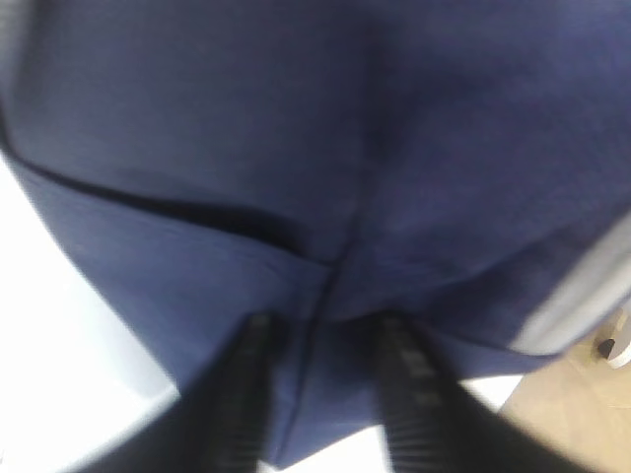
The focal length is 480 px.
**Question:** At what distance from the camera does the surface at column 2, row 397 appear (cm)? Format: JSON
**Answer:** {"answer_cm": 18.8}

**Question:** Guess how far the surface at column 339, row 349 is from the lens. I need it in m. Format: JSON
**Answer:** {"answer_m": 0.140}

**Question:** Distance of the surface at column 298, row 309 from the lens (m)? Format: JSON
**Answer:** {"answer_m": 0.142}

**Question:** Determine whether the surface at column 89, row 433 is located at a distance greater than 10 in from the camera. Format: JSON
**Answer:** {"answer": false}

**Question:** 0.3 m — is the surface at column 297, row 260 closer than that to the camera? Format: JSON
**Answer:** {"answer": true}

